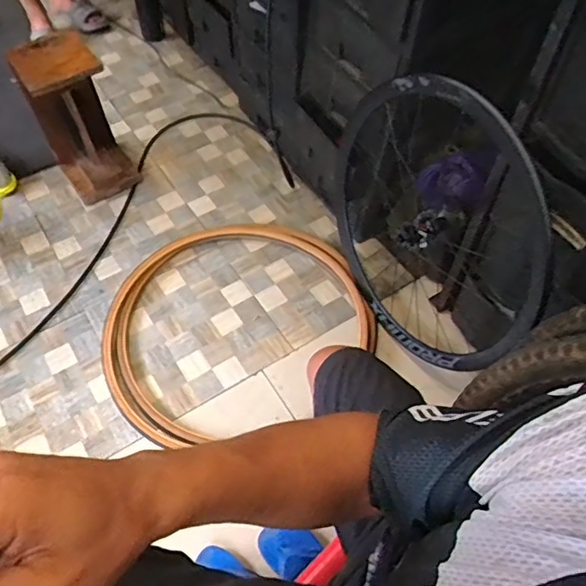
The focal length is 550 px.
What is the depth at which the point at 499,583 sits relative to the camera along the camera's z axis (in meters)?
0.246

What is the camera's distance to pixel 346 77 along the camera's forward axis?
50.36 inches

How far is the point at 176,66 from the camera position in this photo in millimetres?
2050

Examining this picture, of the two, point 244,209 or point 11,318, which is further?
point 244,209

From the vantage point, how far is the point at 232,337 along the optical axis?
1364 millimetres

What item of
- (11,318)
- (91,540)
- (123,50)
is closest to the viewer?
(91,540)

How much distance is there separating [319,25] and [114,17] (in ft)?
4.443

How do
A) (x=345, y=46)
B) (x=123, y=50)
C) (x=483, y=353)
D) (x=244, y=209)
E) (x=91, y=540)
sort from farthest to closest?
(x=123, y=50) → (x=244, y=209) → (x=345, y=46) → (x=483, y=353) → (x=91, y=540)

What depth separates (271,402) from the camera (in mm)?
1263

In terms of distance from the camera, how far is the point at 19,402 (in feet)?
4.193

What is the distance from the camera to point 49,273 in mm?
1479

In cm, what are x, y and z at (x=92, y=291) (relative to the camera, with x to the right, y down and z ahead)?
(-53.2, -0.3, 145.3)

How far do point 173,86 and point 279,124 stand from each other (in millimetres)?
594

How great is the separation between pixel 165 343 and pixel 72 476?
1119mm

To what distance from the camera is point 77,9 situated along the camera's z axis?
220.0cm

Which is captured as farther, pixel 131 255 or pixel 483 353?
pixel 131 255

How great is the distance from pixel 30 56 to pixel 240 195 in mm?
660

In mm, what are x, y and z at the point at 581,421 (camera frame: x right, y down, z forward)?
(151, 68, 287)

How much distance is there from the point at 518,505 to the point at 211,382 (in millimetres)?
1078

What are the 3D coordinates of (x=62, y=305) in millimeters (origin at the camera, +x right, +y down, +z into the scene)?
(-602, 33, 1429)

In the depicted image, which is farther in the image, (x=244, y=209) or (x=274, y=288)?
(x=244, y=209)

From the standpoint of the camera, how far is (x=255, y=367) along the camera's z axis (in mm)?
1321

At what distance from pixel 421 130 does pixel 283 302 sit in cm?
54.2
